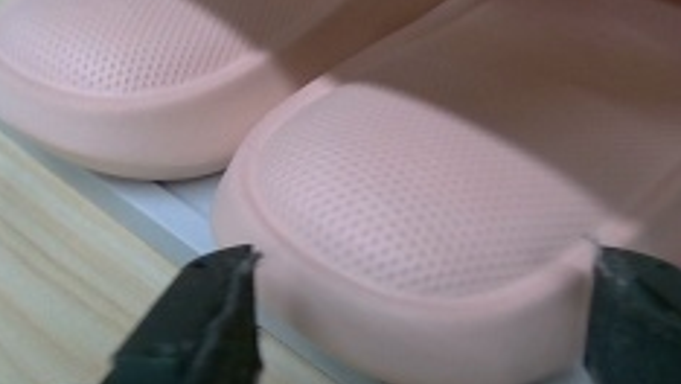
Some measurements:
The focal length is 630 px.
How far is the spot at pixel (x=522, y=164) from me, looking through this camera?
5.0 inches from the camera.
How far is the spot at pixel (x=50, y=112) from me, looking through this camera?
6.1 inches from the camera.
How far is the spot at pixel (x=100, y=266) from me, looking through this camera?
6.5 inches from the camera.
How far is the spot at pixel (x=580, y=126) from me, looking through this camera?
5.4 inches from the camera.
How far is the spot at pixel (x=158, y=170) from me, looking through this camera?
6.3 inches from the camera.
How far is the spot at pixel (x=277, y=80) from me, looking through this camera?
6.6 inches from the camera.
